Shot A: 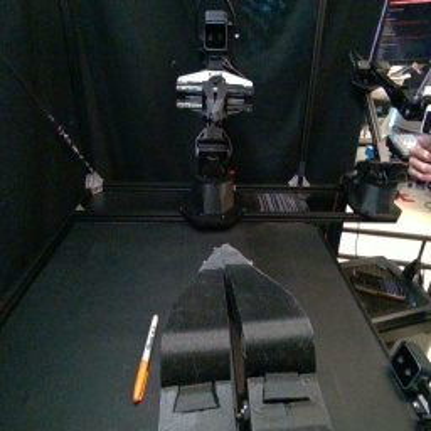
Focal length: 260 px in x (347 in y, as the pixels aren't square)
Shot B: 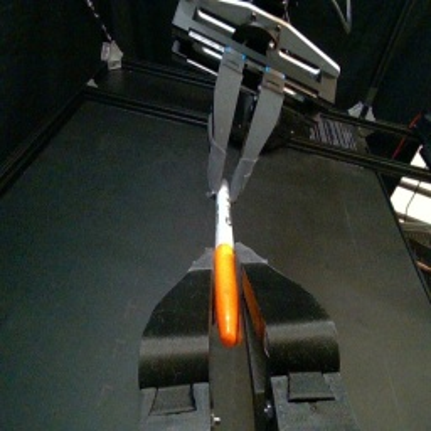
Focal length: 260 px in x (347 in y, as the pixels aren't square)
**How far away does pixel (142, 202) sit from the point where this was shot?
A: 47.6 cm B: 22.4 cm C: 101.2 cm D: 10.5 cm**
A

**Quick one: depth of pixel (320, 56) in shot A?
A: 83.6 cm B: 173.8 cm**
A

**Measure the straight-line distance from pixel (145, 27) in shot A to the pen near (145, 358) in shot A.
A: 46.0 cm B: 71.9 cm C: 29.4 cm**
B

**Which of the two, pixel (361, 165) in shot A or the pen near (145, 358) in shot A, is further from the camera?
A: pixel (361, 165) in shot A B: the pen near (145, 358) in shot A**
A

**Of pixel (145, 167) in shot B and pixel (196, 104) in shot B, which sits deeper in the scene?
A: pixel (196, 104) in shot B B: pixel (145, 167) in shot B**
A

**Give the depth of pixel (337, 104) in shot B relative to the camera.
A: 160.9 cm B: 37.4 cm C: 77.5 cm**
C

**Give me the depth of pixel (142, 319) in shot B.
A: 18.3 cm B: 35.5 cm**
B

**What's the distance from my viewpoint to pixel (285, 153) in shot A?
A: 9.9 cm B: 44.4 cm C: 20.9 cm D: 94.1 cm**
D

